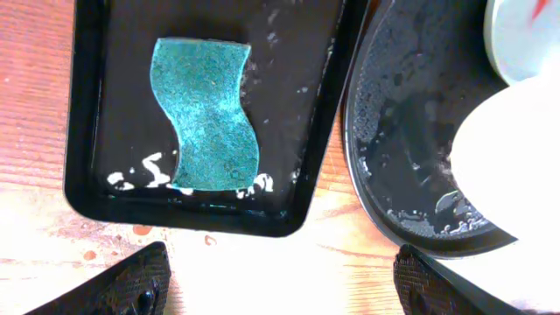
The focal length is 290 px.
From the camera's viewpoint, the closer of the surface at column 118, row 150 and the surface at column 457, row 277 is the surface at column 457, row 277.
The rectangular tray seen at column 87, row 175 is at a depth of 224 millimetres.
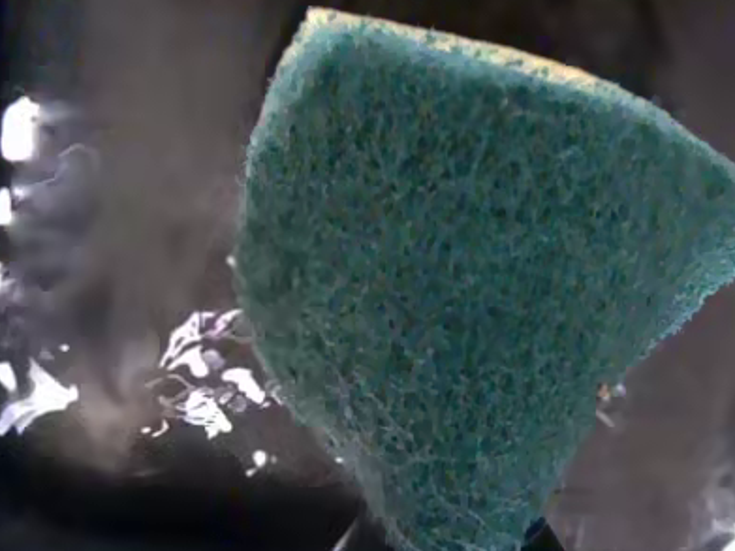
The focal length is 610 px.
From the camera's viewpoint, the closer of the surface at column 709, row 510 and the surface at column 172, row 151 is the surface at column 172, row 151.
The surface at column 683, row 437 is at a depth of 127 millimetres.
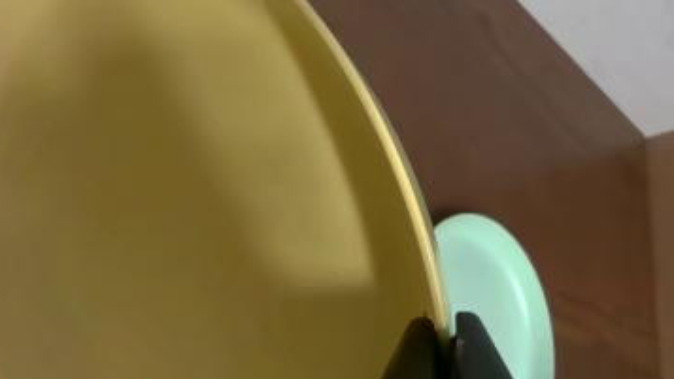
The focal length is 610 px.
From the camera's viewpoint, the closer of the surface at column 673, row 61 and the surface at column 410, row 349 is the surface at column 410, row 349.
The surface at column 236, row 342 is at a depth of 133 millimetres.
